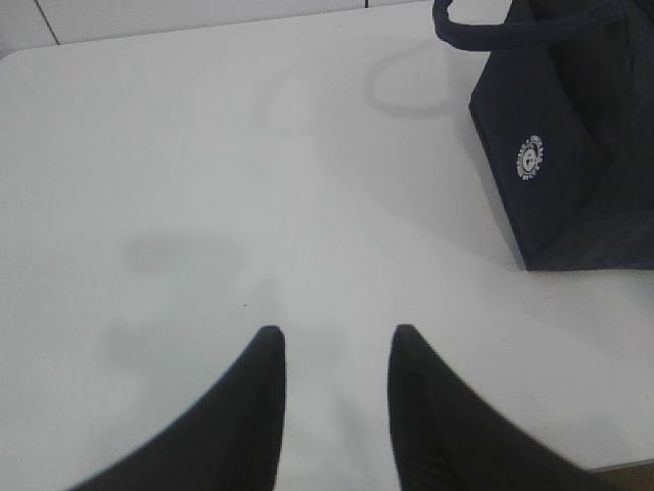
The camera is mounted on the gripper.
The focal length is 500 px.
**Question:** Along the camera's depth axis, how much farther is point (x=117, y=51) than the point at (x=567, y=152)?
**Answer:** 230 mm

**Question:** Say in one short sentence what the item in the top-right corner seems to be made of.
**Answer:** It seems to be made of dark woven fabric.

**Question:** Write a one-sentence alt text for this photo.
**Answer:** Two dark gripper fingers reach over a mostly empty white tabletop, with a black bag partly in view at the upper right.

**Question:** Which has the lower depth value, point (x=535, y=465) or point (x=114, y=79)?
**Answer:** point (x=535, y=465)

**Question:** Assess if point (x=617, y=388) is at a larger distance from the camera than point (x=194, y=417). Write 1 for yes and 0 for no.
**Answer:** 1

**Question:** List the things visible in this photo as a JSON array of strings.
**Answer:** ["white tabletop", "black bag with a strap handle and a round white emblem", "two dark gripper fingers"]

